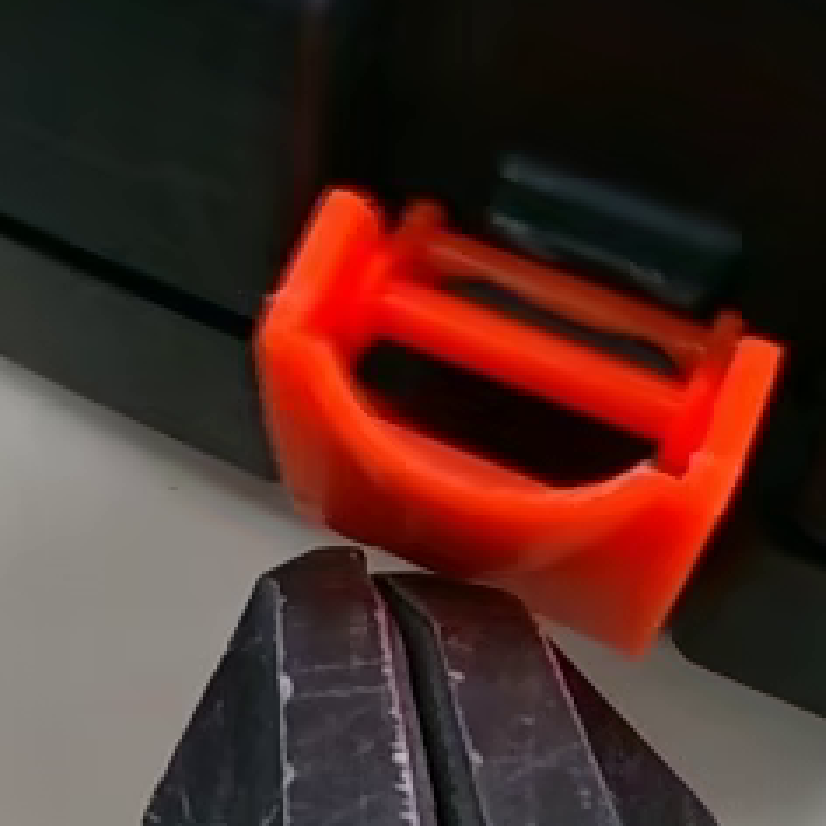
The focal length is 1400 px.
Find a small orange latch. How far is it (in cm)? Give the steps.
Position in the image: (600, 554)
Edges: (269, 313), (725, 502)
Size in the image = sqrt((725 - 269)^2 + (502 - 313)^2) = 494 px
Actual size: about 2.7 cm
Depth = focal length * actual size / size in the image = 1400 * 2.7 / 494 = 7.7 cm
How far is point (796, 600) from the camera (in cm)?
9.7
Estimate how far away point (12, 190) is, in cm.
10.4
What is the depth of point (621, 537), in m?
0.078
